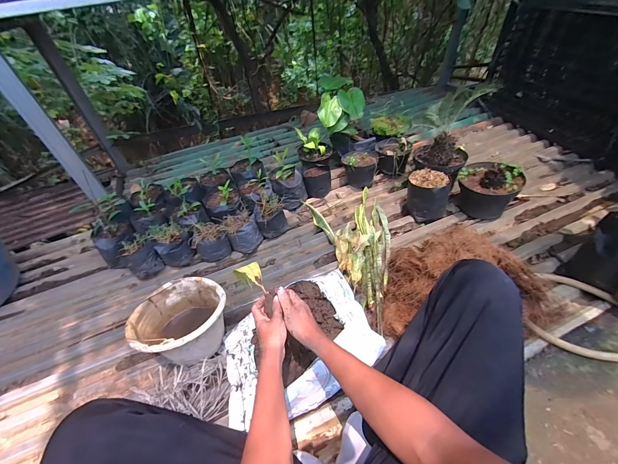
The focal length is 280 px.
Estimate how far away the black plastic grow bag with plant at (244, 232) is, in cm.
111.5
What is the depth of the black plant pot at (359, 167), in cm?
133.8
